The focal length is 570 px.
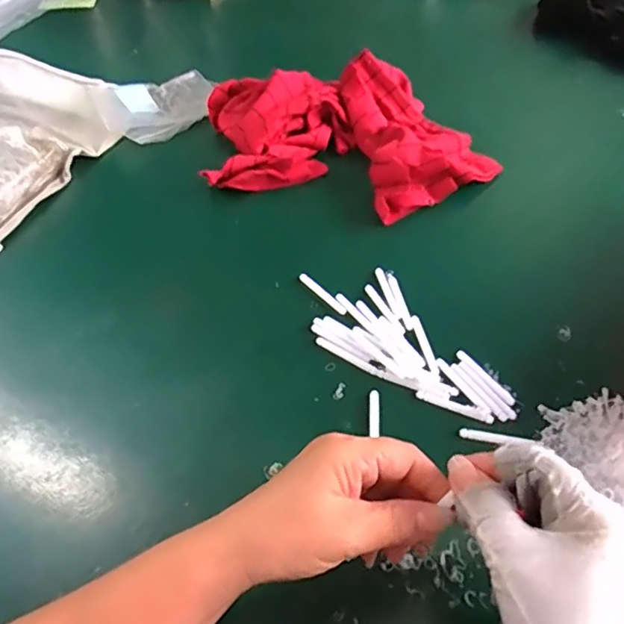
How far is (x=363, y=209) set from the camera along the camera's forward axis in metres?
0.582

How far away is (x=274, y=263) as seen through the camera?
548 mm

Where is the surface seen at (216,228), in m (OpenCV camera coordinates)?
(-0.096, -0.084, 0.576)

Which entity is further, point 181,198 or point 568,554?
point 181,198

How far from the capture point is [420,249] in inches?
21.94

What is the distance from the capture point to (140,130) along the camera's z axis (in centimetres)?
67.8

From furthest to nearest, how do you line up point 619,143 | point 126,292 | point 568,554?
1. point 619,143
2. point 126,292
3. point 568,554

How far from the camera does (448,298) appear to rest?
0.514 m

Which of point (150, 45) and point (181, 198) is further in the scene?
point (150, 45)

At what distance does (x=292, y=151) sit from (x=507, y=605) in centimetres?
47.6

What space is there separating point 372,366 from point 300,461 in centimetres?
16.0

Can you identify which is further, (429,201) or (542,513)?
(429,201)

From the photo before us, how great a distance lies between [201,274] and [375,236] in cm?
17.0

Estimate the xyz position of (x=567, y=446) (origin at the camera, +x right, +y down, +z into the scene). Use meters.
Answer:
(0.180, 0.095, 0.404)

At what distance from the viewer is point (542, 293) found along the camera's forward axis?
521mm

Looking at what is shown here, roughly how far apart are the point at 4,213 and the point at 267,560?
18.68 inches

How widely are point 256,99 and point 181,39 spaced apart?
0.407 meters

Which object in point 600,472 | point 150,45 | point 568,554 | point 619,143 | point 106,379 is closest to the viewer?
point 568,554

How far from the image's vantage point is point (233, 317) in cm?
50.5

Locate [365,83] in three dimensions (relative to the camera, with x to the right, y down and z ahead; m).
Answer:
(0.060, -0.257, 0.645)

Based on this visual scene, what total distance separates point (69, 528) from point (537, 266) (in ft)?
1.491

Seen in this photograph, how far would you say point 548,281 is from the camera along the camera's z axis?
1.747 ft

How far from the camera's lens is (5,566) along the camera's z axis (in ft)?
1.254
